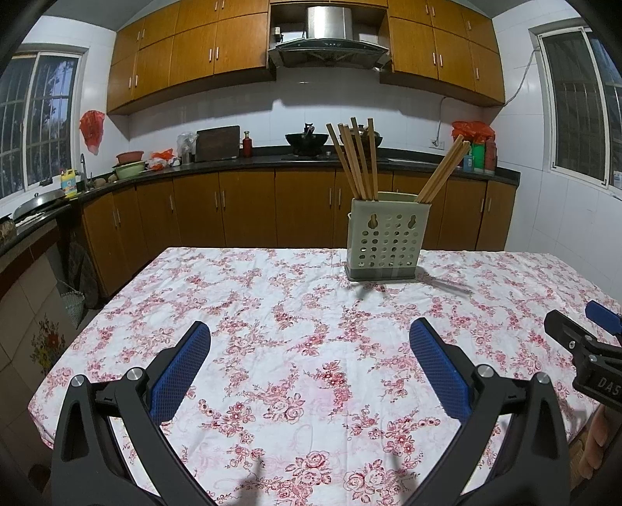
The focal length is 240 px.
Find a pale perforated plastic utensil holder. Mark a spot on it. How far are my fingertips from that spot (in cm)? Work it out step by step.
Where the fingertips would meet: pixel (309, 315), depth ≈ 13.1 cm
Pale perforated plastic utensil holder: pixel (387, 229), depth ≈ 37.8 cm
Forward = object depth - fingertip depth = 37.8 - 13.1 = 24.7 cm
Right of the fingertips ≈ 12.7 cm
Down from the fingertips ≈ -7.3 cm
Straight-line distance = √(forward² + right² + down²) = √(24.7² + 12.7² + (-7.3)²) = 28.7 cm
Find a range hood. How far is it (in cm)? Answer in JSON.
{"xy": [311, 50], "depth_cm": 125.1}
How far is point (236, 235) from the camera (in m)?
1.646
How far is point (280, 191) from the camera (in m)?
1.516
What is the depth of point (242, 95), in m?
1.729
